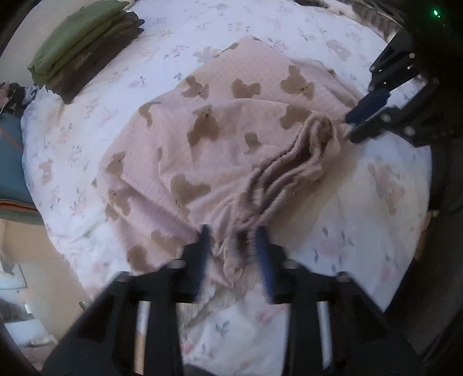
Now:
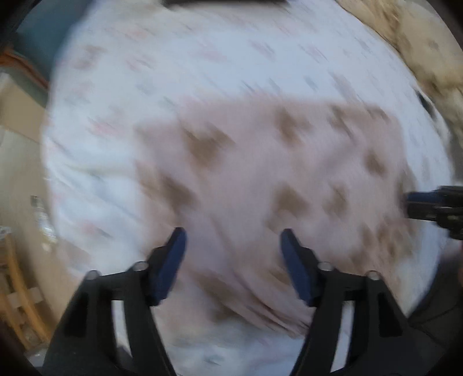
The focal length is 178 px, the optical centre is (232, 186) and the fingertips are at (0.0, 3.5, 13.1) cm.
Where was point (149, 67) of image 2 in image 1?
[81, 151]
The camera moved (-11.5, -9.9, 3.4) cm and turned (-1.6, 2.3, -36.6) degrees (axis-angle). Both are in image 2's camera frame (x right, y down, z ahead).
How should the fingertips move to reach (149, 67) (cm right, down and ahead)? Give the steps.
Match in image 1: (81, 151)
Lens distortion: too large to triangulate
Depth by eye ~ 18.2 cm
Right of the camera ~ -11.3 cm
Down from the camera ~ -16.2 cm
From the fingertips = (right, down, depth) - fingertips = (-11.3, -16.2, 18.2) - (0.0, 3.5, 13.1) = (-11.3, -19.7, 5.1) cm
Between the fingers? no
